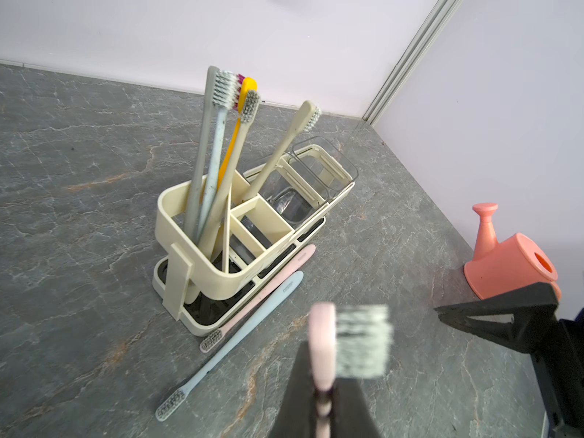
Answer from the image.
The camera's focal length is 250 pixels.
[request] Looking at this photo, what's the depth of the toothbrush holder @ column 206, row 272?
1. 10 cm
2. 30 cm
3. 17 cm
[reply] 3.
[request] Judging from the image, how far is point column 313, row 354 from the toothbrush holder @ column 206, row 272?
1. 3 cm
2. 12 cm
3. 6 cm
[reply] 2.
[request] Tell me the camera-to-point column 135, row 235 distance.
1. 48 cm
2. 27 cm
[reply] 2.
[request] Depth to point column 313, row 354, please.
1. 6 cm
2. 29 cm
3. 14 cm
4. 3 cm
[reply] 1.
